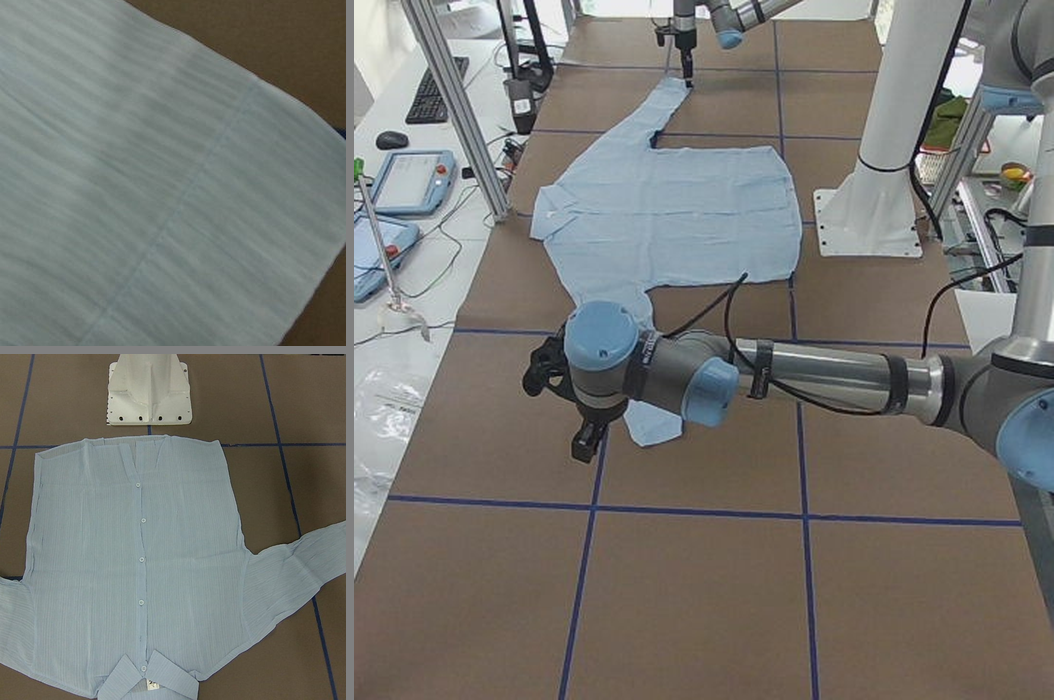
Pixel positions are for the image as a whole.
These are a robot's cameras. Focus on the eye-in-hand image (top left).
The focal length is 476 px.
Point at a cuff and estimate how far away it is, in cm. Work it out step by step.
Pixel: (256, 212)
Edges: (167, 220), (300, 312)
Apparent span = √((300 − 167)² + (312 − 220)²) = 162 px
Actual span ≈ 5.0 cm
Depth = focal length × actual span ÷ apparent span = 476 × 5.0 ÷ 162 = 14.7 cm
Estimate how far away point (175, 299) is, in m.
0.151
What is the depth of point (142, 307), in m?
0.152
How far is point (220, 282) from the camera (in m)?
0.151
